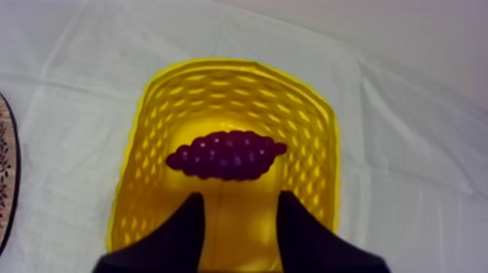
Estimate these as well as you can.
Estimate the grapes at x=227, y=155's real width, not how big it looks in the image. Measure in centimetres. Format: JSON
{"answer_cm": 4.8}

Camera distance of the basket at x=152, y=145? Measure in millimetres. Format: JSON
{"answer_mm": 255}

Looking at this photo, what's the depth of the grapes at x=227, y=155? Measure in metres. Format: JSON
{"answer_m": 0.272}

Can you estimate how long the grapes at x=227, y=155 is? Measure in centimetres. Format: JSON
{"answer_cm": 11.2}

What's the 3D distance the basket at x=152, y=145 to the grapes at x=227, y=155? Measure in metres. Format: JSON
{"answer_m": 0.072}

